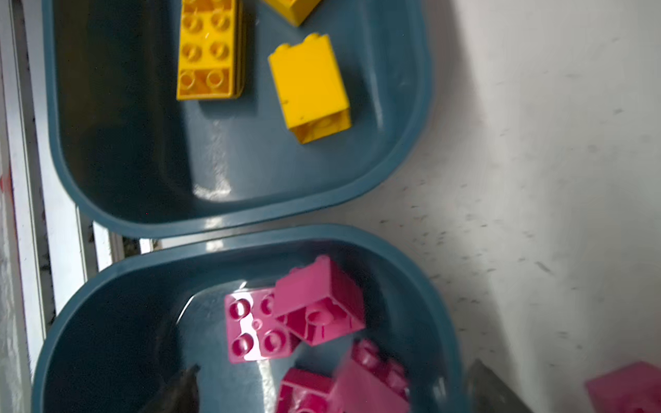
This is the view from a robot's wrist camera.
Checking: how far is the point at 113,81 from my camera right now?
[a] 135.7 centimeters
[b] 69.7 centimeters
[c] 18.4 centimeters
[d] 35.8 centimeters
[c] 18.4 centimeters
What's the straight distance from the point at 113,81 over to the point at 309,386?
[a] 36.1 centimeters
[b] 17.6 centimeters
[b] 17.6 centimeters
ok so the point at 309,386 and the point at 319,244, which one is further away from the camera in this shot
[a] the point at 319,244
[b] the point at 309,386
[b] the point at 309,386
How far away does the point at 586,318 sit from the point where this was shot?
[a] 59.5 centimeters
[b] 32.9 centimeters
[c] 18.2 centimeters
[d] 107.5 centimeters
[c] 18.2 centimeters
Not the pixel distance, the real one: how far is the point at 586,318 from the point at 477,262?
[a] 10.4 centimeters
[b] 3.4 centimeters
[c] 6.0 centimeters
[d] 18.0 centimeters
[c] 6.0 centimeters
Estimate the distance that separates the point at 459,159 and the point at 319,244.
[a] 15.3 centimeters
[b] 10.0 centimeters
[b] 10.0 centimeters
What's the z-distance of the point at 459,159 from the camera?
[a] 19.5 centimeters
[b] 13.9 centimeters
[a] 19.5 centimeters
